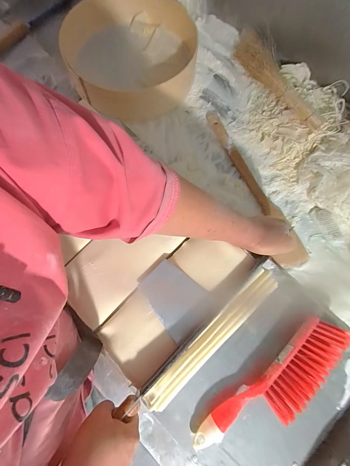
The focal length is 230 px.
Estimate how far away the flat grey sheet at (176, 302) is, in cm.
35.1
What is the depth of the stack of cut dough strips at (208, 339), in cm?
34.3
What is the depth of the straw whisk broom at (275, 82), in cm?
52.8
